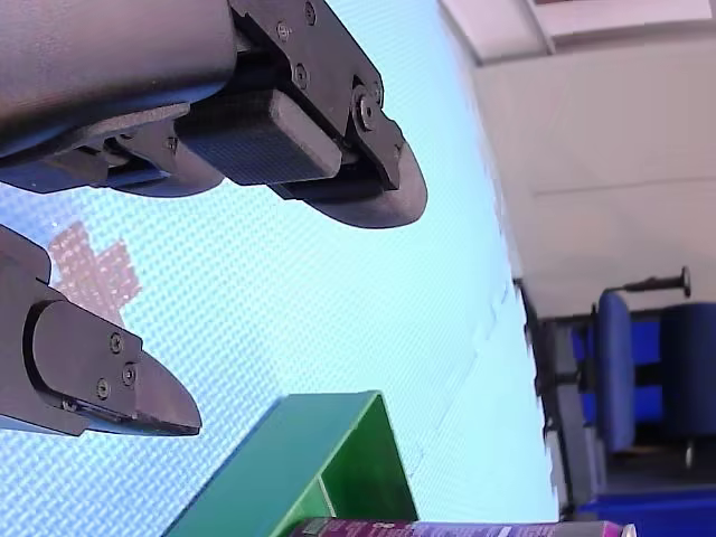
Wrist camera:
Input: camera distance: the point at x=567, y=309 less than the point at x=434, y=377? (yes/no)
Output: no
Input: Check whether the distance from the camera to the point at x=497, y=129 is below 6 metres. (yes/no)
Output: yes
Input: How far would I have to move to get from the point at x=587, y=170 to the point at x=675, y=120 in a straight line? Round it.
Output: Estimated: 0.4 metres.
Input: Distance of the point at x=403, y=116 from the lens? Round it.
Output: Its depth is about 0.5 metres.
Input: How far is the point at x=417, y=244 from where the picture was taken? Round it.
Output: About 0.4 metres.
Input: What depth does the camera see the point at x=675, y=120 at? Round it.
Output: The depth is 2.0 metres.
